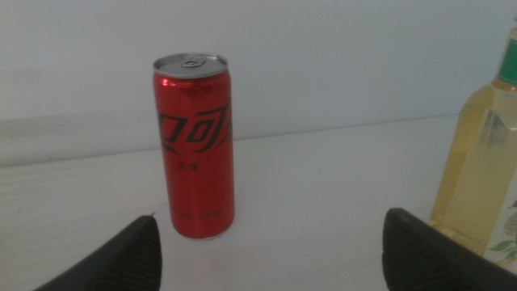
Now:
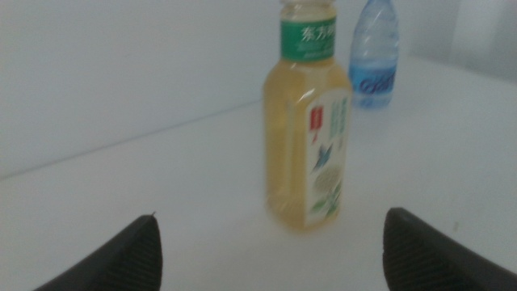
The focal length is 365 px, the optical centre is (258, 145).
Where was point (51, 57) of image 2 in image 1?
[226, 53]
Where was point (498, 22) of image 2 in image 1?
out of view
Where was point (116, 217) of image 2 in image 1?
[263, 215]
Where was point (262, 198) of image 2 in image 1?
hidden
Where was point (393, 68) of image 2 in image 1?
out of view
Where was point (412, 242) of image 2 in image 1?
on the gripper
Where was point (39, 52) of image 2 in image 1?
[218, 46]
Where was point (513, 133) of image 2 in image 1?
out of view
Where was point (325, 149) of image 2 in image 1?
out of view
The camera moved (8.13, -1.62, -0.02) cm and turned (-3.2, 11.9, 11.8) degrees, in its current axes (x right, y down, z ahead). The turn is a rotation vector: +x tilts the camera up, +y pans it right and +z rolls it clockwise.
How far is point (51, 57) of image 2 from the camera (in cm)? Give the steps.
In image 1: (226, 53)
Lens distortion: small
With the camera's turn undone = (226, 53) rotated by (3.2, -11.9, -11.8) degrees = (124, 43)
Disparity in x = 124 - 51 = 73 px
Pixels from centre = 124 - 258 = -134 px
Depth = (focal length * move right - pixels from centre * move ahead) / disparity = (365 * 8.13 - (-134) * (-0.02)) / 73 = (2967.45 - 2.68) / 73 = 2964.77 / 73 = 40.6 cm
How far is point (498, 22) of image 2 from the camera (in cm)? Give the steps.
In image 1: out of view, so can't triangulate
Estimated depth ≈ 71.0 cm
